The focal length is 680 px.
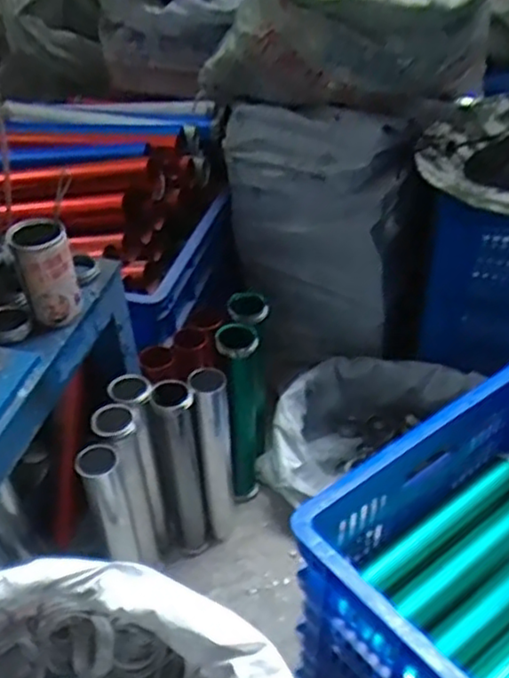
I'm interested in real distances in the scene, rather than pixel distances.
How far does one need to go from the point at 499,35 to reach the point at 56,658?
119.3 cm

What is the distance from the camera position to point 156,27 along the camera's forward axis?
1.35 metres

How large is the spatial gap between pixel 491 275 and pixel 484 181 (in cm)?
15.3

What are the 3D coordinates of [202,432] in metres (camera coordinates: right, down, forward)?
(-0.075, 0.136, 0.968)

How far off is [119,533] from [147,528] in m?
0.10

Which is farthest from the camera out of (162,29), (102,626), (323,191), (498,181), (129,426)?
(162,29)

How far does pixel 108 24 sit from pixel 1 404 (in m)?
0.98

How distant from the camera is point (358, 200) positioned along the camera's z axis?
1152 mm

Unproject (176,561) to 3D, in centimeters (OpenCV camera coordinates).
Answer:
(-13.4, 38.1, 112.2)

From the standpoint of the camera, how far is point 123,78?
1441 millimetres

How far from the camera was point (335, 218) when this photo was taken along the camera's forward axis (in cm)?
116.4

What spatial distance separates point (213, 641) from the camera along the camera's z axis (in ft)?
1.75

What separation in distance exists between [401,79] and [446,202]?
0.632ft

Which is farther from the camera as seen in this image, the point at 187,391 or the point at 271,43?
the point at 271,43

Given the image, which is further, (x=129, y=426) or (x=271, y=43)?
(x=271, y=43)

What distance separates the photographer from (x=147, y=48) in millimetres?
1379

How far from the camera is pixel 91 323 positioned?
849 millimetres

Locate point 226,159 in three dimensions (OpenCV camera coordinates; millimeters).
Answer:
(-52, -315, 1237)

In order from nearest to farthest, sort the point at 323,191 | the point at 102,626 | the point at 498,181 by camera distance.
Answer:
the point at 102,626
the point at 498,181
the point at 323,191

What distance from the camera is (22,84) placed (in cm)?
158.0

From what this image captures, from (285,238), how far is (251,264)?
0.261 ft

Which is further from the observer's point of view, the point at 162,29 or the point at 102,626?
the point at 162,29

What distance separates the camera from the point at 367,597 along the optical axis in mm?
628
